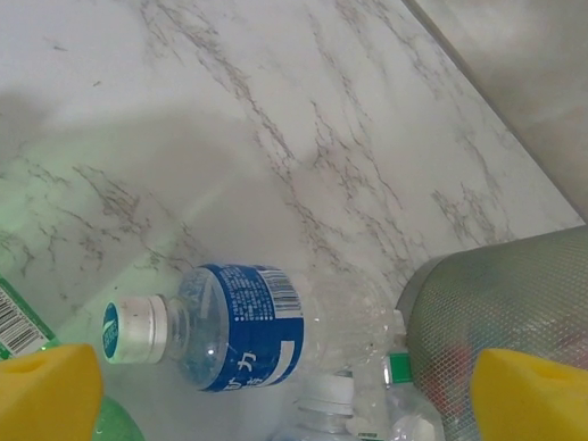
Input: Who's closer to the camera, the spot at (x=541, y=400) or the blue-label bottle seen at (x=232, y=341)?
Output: spot at (x=541, y=400)
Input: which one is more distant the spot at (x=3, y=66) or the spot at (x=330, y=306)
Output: spot at (x=330, y=306)
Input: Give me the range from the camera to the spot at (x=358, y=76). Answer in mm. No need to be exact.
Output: 388
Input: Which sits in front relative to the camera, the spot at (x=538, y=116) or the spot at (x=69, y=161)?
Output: spot at (x=69, y=161)
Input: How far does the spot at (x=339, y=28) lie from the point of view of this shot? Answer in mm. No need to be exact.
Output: 384
